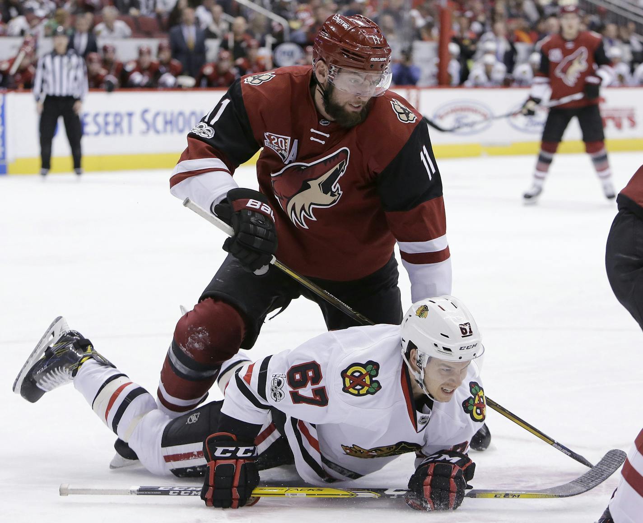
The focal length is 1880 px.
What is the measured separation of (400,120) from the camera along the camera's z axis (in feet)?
15.2

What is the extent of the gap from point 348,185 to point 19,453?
3.61 feet

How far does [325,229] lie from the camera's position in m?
4.93

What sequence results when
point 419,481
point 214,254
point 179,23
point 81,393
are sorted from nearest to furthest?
point 419,481
point 81,393
point 214,254
point 179,23

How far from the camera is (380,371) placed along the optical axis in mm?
4035

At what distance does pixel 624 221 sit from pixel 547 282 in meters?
5.54

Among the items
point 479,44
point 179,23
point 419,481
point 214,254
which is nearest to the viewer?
point 419,481

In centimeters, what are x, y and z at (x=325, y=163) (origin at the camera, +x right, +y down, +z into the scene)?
(1, -25, 476)

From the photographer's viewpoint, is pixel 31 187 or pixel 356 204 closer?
pixel 356 204

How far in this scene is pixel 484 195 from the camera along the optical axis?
1588cm

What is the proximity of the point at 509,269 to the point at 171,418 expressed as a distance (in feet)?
17.3

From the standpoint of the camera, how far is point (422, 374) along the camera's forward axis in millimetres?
3924

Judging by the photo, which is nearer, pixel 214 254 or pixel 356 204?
pixel 356 204

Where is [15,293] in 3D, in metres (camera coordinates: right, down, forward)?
(-1.38, 0.15, 8.48)

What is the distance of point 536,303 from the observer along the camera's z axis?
8.37m

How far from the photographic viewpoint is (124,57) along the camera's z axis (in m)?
20.4

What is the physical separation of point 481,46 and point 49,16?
6.67 metres

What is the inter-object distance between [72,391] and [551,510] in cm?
205

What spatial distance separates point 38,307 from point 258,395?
3.98 m

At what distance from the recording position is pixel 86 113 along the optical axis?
1783cm

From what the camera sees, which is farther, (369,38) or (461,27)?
(461,27)

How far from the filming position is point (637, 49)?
26.4 metres

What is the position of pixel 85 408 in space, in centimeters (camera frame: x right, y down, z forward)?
(-70, 43, 555)
